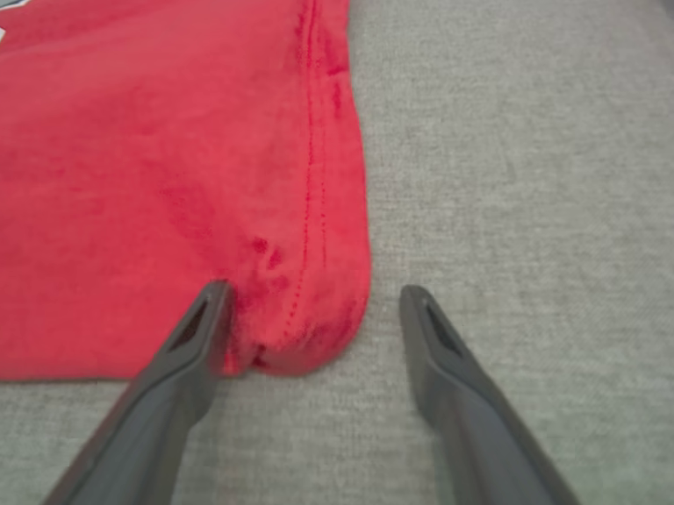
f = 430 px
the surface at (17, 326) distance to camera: 103mm
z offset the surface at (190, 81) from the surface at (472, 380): 60mm
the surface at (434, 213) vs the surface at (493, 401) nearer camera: the surface at (493, 401)
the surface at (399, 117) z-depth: 142mm
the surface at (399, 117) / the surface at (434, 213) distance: 42mm
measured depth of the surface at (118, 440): 63mm
